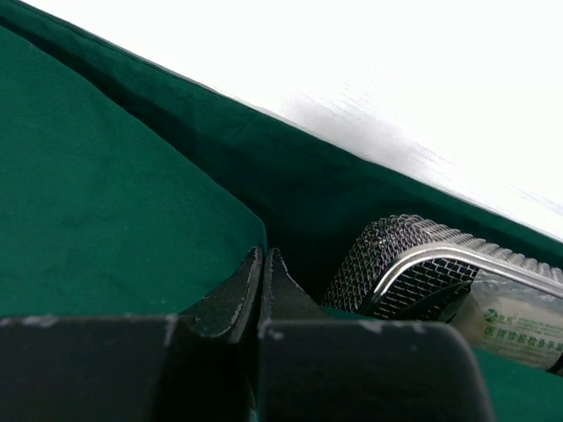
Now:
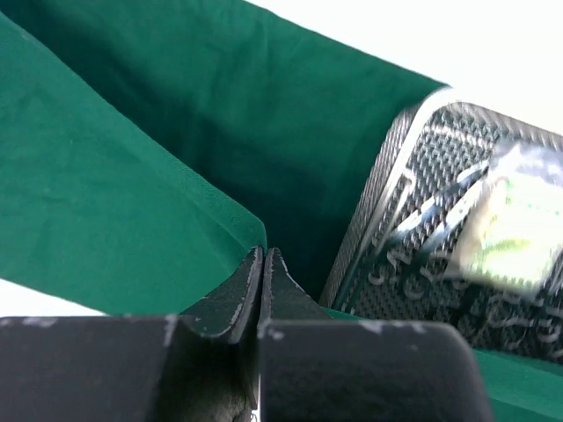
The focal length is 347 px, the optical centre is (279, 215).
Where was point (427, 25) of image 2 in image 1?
[409, 116]
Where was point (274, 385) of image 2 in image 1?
on the gripper
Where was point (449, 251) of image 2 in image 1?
hidden
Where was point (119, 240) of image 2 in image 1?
hidden
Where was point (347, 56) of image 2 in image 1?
[305, 147]
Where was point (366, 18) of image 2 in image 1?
[331, 102]
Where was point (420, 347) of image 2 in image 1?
on the gripper
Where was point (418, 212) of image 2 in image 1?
hidden
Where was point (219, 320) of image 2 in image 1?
on the gripper
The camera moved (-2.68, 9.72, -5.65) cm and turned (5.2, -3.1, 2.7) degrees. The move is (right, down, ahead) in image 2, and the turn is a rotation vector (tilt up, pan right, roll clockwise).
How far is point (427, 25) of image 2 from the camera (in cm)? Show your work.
Same point in image 1: (409, 116)
Lens distortion: small
Corrected for the turn = (409, 116) rotated by (-5.2, 3.1, -2.7) degrees = (424, 141)
Parallax in y = 141 - 25 = 116 px
Pixels from centre = 141 - 215 = -74 px
Depth = (focal length * move down - pixels from centre * move ahead) / parallax = (347 * 9.72 - (-74) * (-5.65)) / 116 = (3372.84 - 418.1) / 116 = 2954.74 / 116 = 25.5 cm
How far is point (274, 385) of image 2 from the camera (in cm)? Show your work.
Same point in image 1: it moves with the camera, so can't triangulate
Estimated depth ~ 3.0 cm
